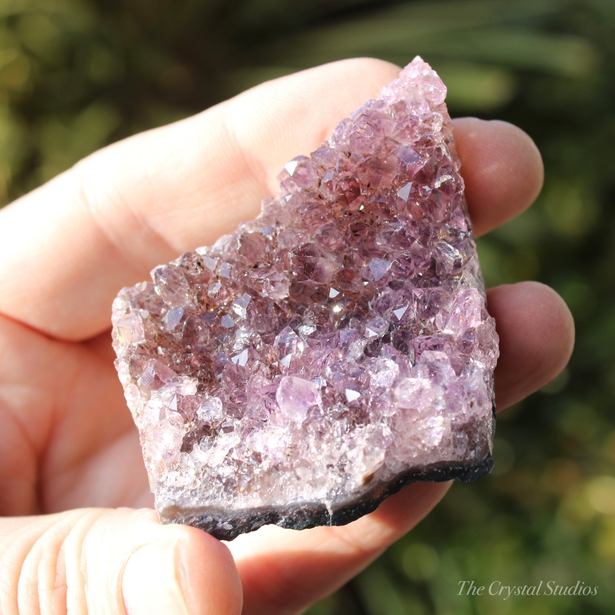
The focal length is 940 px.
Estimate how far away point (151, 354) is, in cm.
12.3
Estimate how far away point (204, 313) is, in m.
0.126
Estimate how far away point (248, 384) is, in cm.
11.8
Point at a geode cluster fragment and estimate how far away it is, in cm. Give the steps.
Location: (319, 334)
Endpoints: (193, 522), (444, 87)
Size in the image = √((444 − 193)² + (522 − 87)²) = 502 px
Actual size ≈ 6.4 cm
Depth = focal length × actual size / size in the image = 940 × 6.4 / 502 = 12.0 cm
